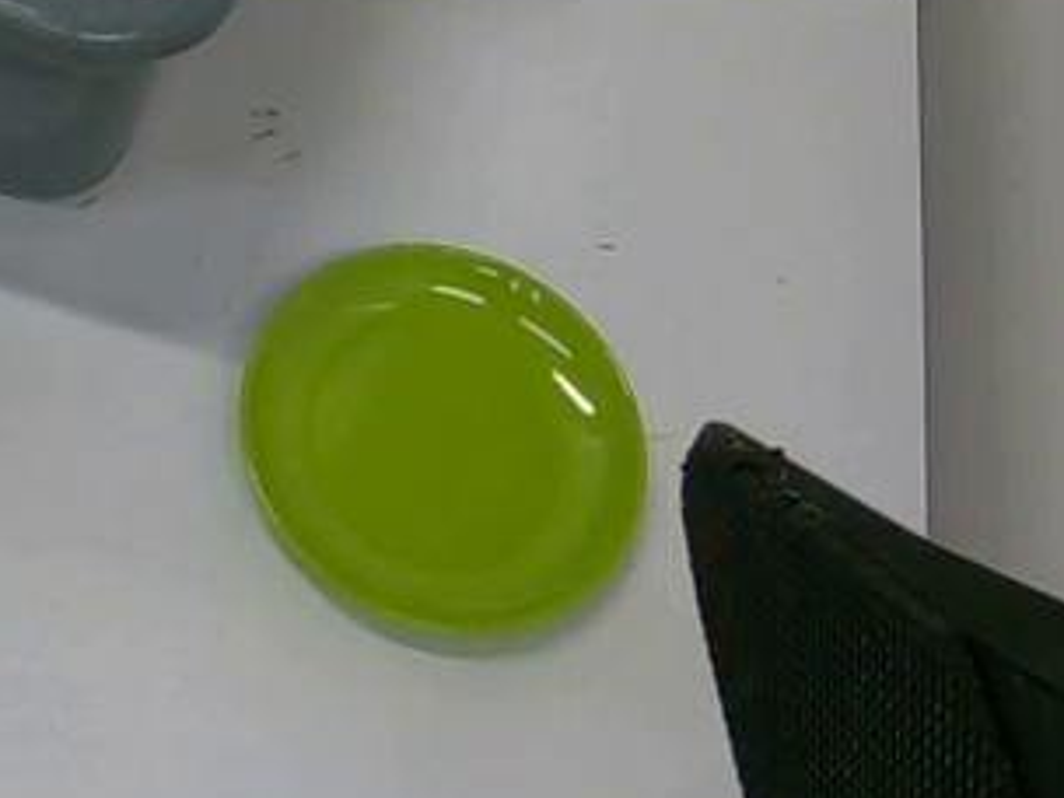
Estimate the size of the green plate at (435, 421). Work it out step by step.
Actual size ≈ 14.9 cm
Edge pixels: (246, 374), (641, 506)
Size in the image = √((641 - 246)² + (506 - 374)²) = 416 px
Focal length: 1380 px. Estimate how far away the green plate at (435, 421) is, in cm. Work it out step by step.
Distance = focal length · actual size / size in the image = 1380 · 14.9 / 416 = 49.4 cm
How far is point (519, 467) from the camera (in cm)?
49.2
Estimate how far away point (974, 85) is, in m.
0.645
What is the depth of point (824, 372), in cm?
55.1
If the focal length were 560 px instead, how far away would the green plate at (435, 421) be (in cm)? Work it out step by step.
Distance = focal length · actual size / size in the image = 560 · 14.9 / 416 = 20.1 cm
